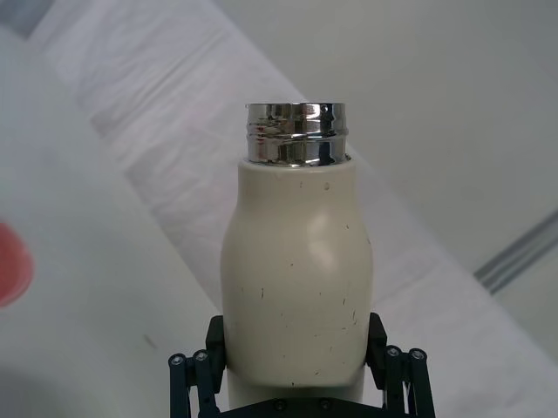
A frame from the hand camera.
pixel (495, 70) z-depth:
72.3 cm
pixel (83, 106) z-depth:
67.4 cm
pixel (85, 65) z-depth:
67.9 cm
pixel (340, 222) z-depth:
13.1 cm
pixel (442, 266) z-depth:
48.0 cm
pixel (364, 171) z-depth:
52.9 cm
